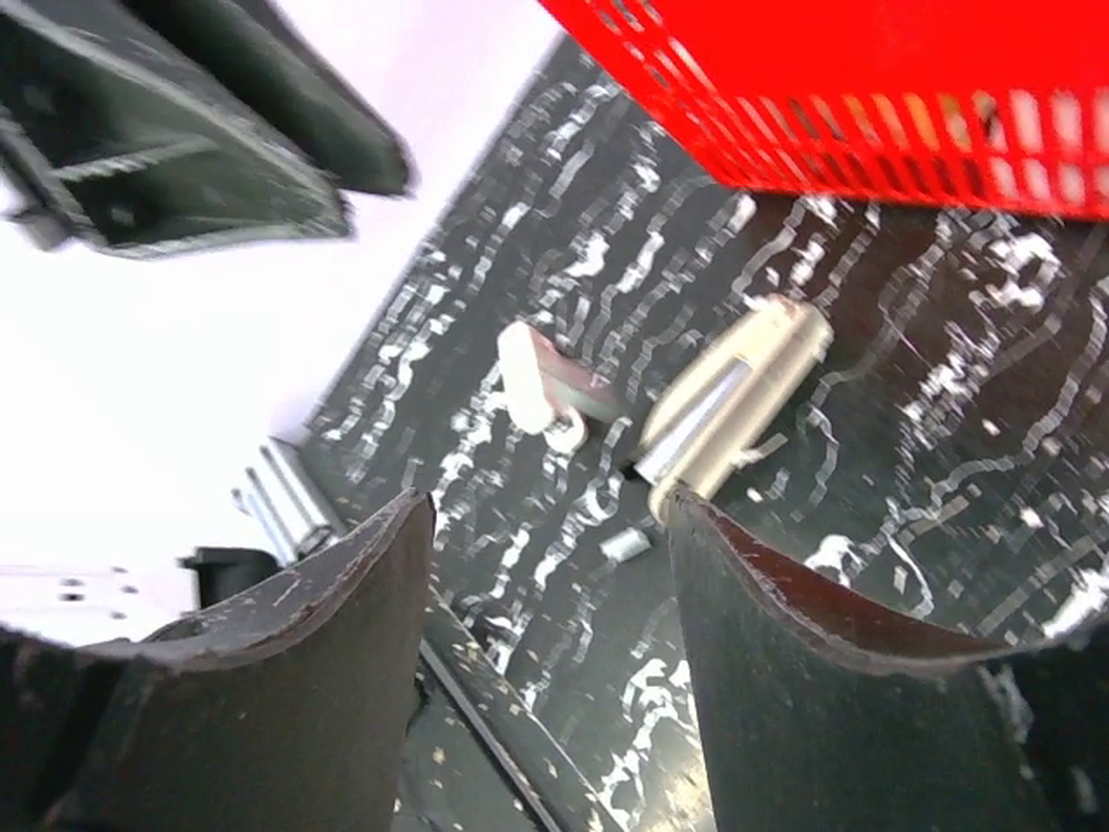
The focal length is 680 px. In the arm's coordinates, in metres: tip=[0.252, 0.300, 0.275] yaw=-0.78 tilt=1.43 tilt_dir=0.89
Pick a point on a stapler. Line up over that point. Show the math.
Stapler: pixel (721, 403)
Going straight down, the gripper lands at: (874, 675)
Gap right in the image ≈ -0.044 m
Gap up in the image ≈ 0.157 m
Image right, in the arm's axes = (cos(yaw), sin(yaw)) = (cos(-0.78), sin(-0.78)) = (0.711, -0.703)
Image up, in the arm's axes = (-sin(yaw), cos(yaw)) = (0.703, 0.711)
Move = gap right × image right + gap up × image up = -0.044 × (0.711, -0.703) + 0.157 × (0.703, 0.711) = (0.079, 0.143) m
Goal = tip + move = (0.252, 0.300) + (0.079, 0.143) = (0.331, 0.443) m
Distance to move = √(0.079² + 0.143²) = 0.163 m
Lined up before the move (within 0.02 m)? 0.163 ≥ 0.02, so no
